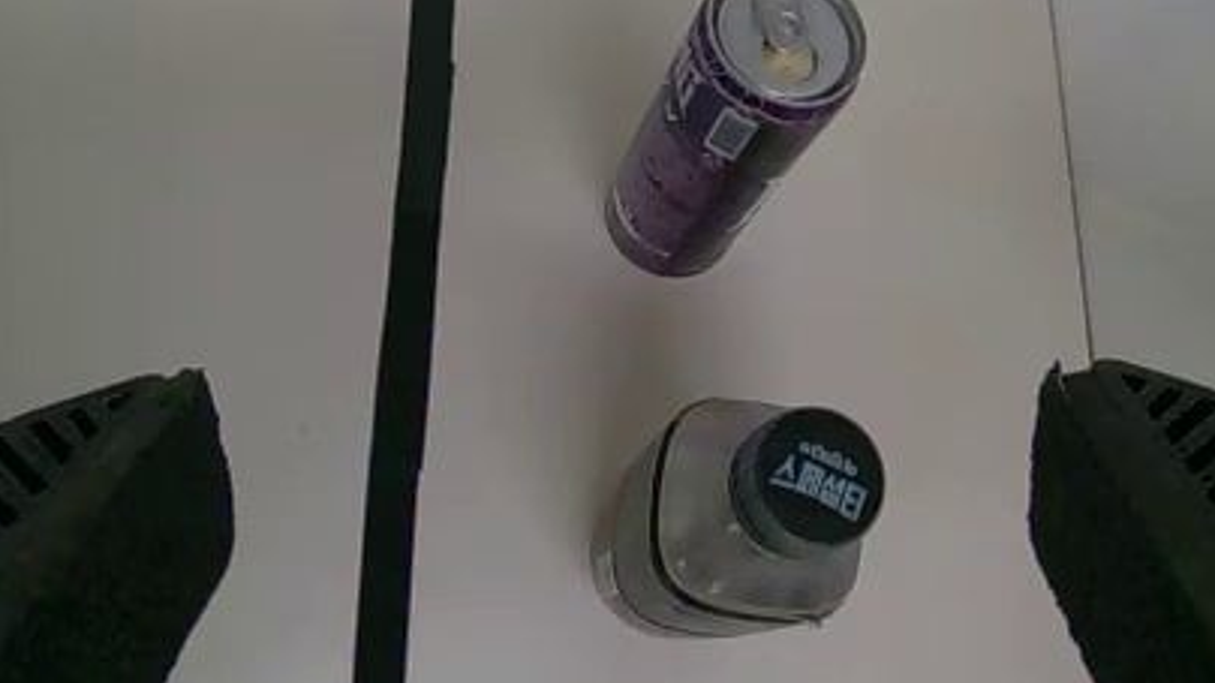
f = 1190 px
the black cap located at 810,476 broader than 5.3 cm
No
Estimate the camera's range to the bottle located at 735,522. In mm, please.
The bottle located at 735,522 sits about 330 mm away.
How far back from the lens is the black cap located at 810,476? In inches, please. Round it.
13 in, roughly.
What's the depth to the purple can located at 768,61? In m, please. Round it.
The purple can located at 768,61 sits about 0.38 m away.
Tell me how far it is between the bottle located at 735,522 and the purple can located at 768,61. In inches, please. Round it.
It's about 6 in.
